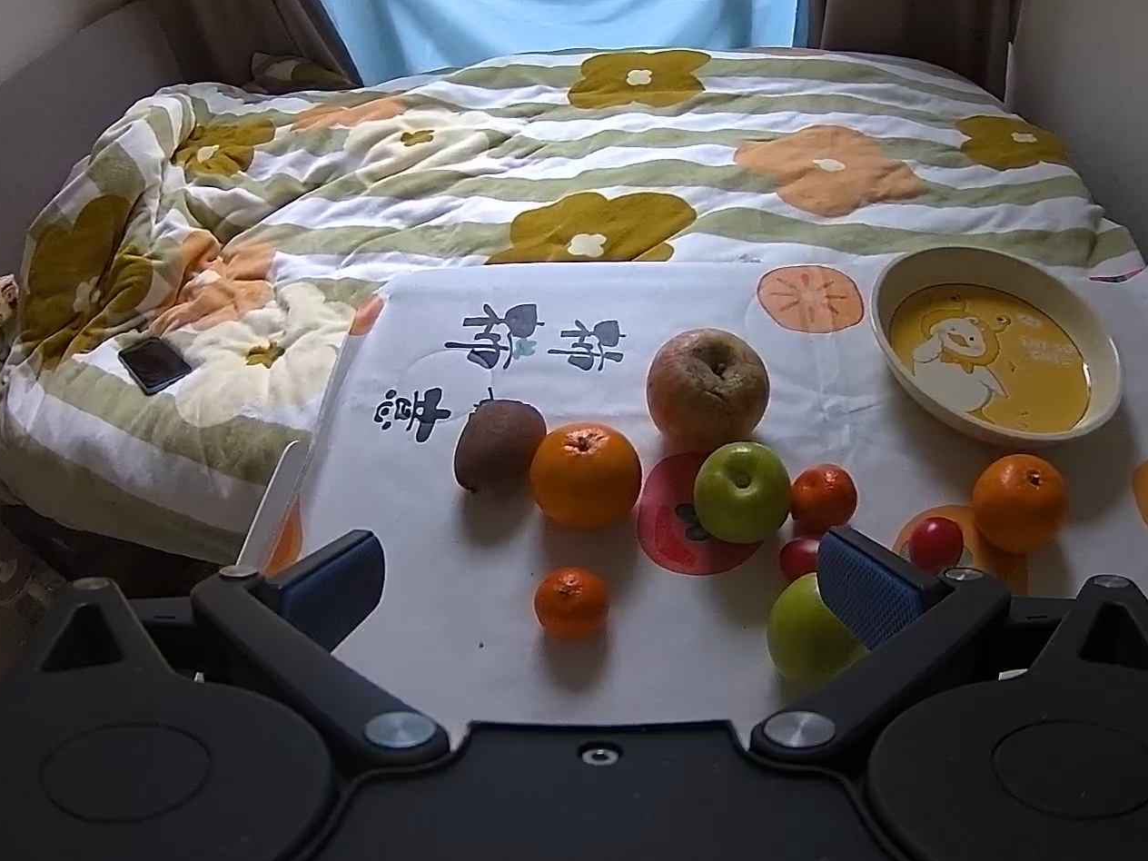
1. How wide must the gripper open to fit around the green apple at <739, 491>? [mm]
49mm.
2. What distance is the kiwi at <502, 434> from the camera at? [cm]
38.3cm.
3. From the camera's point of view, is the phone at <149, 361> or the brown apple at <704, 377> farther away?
The phone.
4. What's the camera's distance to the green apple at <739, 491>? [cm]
33.3cm.
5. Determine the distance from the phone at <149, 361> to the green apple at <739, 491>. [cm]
86.3cm.
